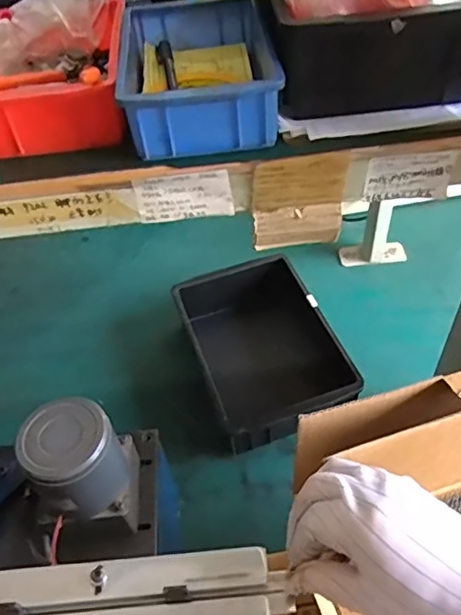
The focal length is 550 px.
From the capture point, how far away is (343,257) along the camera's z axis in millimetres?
1041

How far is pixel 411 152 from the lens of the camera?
1.563 feet

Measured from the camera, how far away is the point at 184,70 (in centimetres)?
54.3

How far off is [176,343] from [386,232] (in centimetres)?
44.1

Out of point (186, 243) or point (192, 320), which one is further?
point (186, 243)

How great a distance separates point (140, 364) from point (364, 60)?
583 mm

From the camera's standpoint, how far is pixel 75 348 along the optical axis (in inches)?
35.30

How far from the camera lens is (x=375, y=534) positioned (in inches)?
11.83

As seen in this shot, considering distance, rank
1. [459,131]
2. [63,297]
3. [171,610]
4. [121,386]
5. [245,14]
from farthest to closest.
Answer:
[63,297], [121,386], [245,14], [459,131], [171,610]

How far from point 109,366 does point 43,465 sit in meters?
0.447

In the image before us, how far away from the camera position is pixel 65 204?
486 millimetres

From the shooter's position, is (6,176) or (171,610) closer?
(171,610)

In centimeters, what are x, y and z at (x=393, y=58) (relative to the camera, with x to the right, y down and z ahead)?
(13.4, -20.4, 45.0)

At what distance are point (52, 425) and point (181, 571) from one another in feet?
0.538

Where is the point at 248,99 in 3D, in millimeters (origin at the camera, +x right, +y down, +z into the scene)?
(14, -163, 431)

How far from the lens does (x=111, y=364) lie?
0.881 metres

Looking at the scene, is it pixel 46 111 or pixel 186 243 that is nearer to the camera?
pixel 46 111

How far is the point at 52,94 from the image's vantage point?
1.484 ft

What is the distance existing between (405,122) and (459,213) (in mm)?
615

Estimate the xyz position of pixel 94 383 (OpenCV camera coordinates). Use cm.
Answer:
(-21.3, 11.8, 85.4)

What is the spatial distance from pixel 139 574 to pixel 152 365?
524mm

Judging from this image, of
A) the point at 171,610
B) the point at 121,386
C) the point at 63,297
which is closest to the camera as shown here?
the point at 171,610

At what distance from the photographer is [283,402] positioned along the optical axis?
85.4cm
